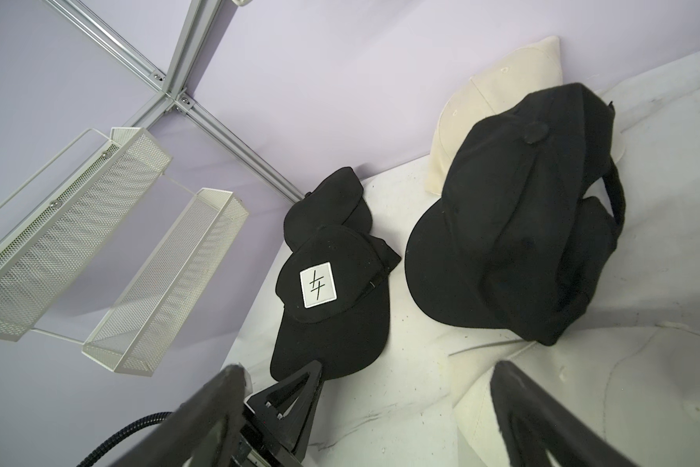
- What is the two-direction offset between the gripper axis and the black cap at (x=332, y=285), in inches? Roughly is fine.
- left 2 inches, down 6 inches
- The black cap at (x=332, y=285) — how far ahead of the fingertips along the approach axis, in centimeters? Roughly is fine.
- 24 centimeters
